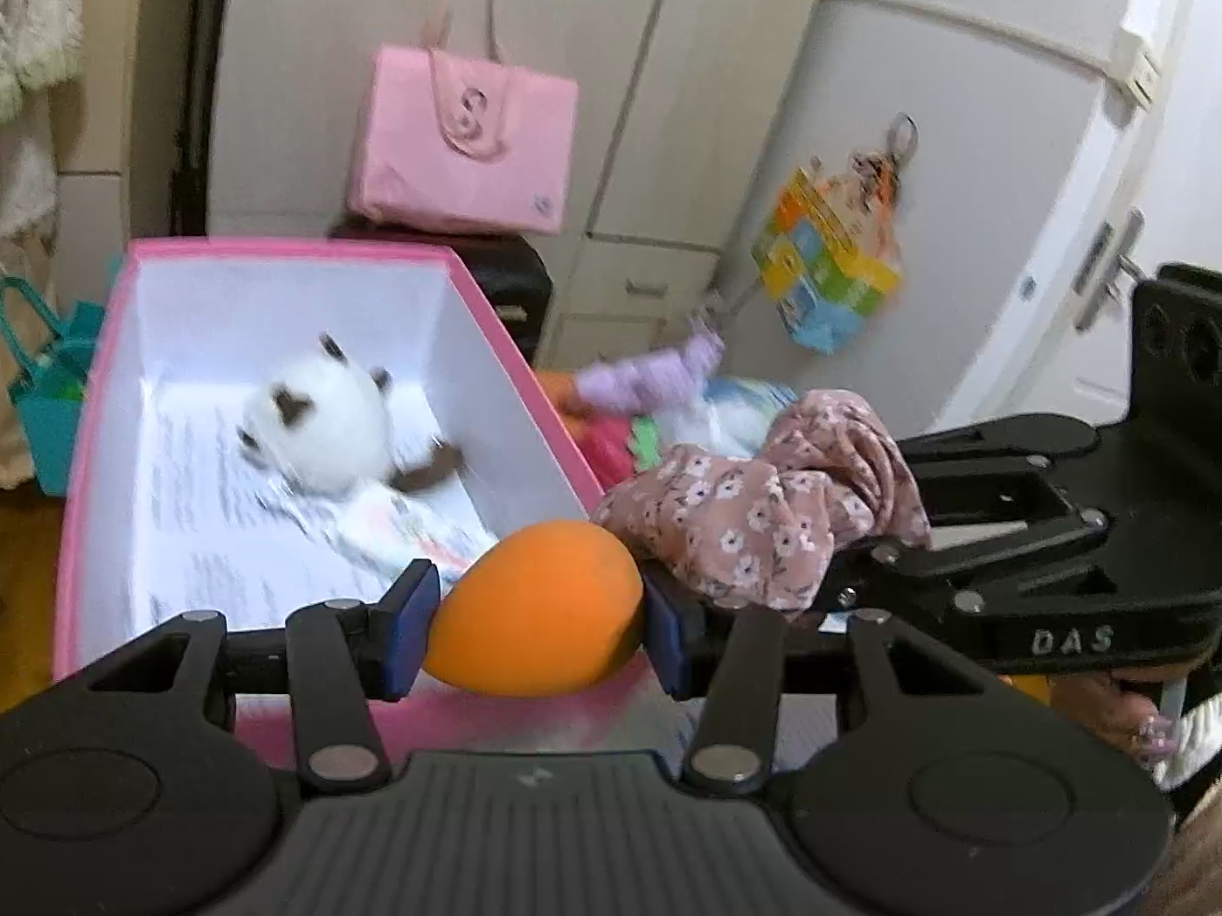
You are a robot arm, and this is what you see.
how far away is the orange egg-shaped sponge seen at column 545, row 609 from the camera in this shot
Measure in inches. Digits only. 5.0
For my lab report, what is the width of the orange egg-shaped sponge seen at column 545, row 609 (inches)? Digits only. 1.6
